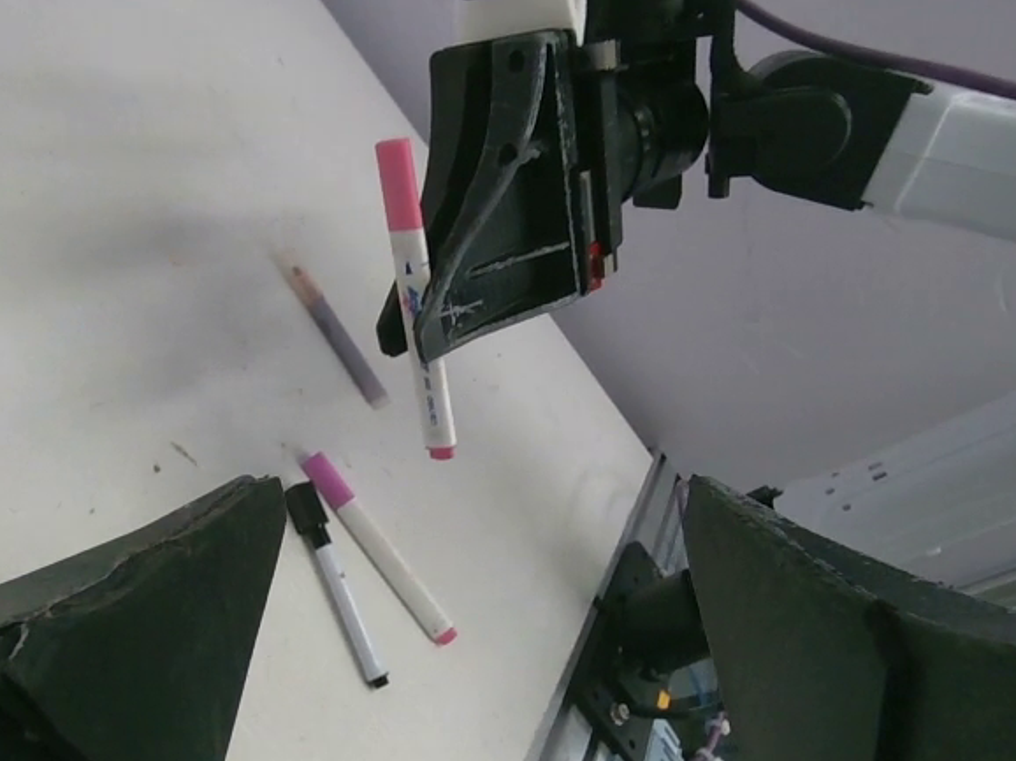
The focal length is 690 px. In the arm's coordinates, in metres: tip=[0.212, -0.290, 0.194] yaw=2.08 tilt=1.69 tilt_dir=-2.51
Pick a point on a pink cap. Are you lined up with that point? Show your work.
Pink cap: pixel (394, 155)
Spot straight below the gripper: (109, 739)
Offset right in the picture ≈ -0.039 m (measured parallel to the ground, though from here the point appears right of the landing spot)
Offset up in the picture ≈ 0.128 m
Picture right, in the arm's axes = (cos(yaw), sin(yaw)) = (cos(2.08), sin(2.08)) = (-0.487, 0.873)
Picture up, in the arm's axes = (-sin(yaw), cos(yaw)) = (-0.873, -0.487)
Move = offset right * picture right + offset up * picture up = -0.039 * (-0.487, 0.873) + 0.128 * (-0.873, -0.487) = (-0.093, -0.096) m
New position = tip + move = (0.212, -0.290) + (-0.093, -0.096) = (0.119, -0.386) m
Length of the move = sqrt((-0.093)^2 + (-0.096)^2) = 0.134 m
Lined up (within 0.02 m)? 0.134 >= 0.02, so no
